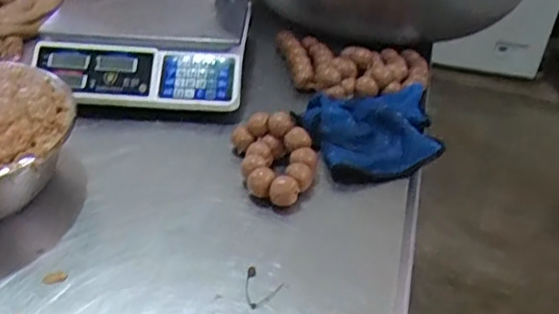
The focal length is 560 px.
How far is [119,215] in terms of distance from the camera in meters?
0.70

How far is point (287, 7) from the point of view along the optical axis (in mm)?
1050

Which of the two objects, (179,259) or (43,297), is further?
(179,259)

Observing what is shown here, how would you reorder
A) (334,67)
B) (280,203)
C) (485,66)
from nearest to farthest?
(280,203), (334,67), (485,66)

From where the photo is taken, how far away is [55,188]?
0.74 meters

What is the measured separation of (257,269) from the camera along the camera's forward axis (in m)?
0.63

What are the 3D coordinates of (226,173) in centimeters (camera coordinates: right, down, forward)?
(-7.3, 2.2, 76.5)

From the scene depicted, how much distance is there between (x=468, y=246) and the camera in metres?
1.72

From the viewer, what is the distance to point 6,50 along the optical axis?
930 mm

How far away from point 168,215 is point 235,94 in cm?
22.0

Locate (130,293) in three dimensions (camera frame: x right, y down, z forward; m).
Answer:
(-0.162, 0.148, 0.602)

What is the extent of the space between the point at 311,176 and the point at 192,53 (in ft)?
0.89

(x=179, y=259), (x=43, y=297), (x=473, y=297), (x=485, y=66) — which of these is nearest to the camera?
(x=43, y=297)

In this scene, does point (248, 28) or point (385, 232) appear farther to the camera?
point (248, 28)

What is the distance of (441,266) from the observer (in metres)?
1.66

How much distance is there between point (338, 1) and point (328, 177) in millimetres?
347

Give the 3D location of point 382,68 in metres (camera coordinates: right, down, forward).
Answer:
(0.167, -0.144, 0.906)

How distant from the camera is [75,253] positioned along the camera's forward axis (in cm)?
63.8

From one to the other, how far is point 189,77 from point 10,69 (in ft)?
0.79

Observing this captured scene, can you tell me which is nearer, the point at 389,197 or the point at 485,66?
the point at 389,197

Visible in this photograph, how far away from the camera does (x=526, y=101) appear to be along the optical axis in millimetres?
2193

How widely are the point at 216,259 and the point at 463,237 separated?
128.3cm

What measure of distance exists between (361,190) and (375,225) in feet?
0.19
